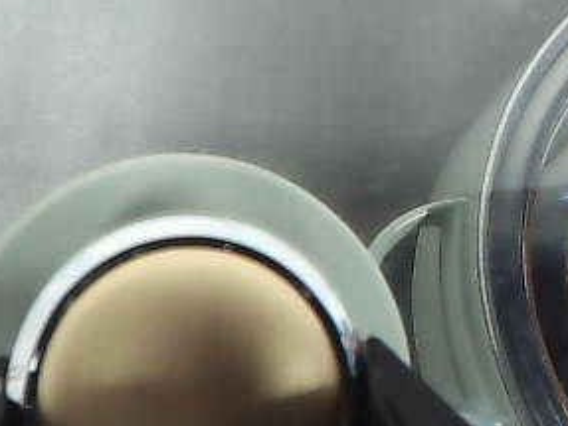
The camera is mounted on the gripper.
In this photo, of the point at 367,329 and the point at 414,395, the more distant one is the point at 367,329.
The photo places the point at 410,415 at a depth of 11 cm.
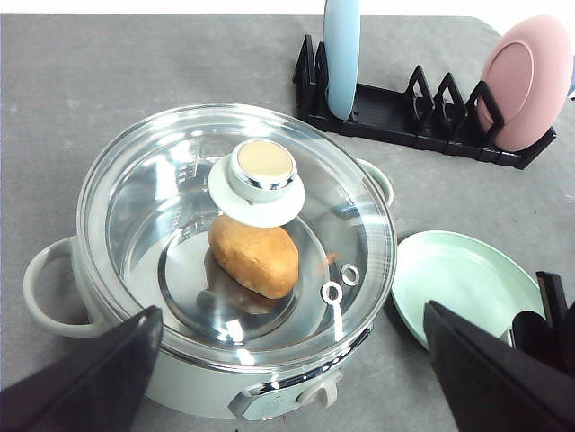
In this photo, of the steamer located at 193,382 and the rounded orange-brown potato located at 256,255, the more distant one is the rounded orange-brown potato.
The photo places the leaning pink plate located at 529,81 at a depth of 58 cm.
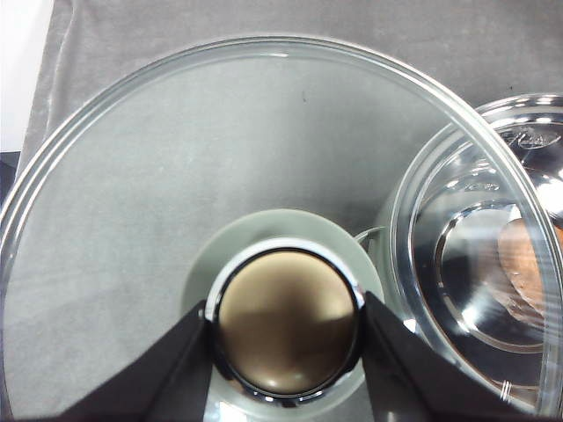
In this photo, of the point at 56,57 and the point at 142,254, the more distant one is the point at 56,57.
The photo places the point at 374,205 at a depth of 44 cm.
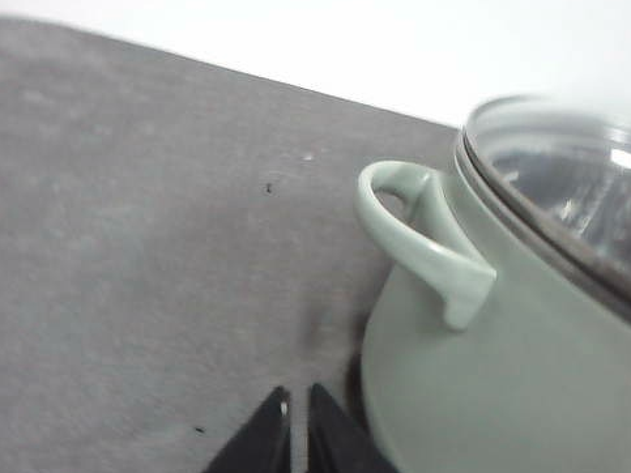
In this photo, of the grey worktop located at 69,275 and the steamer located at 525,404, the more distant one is the grey worktop.
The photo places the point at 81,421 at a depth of 25 cm.
